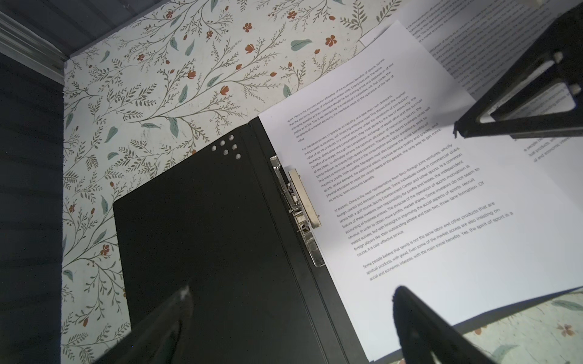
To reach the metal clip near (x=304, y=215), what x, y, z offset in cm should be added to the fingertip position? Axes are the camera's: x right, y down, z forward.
1.6, -1.5, 14.4
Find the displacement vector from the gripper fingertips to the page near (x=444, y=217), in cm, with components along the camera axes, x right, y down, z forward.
16.2, -1.6, 12.1
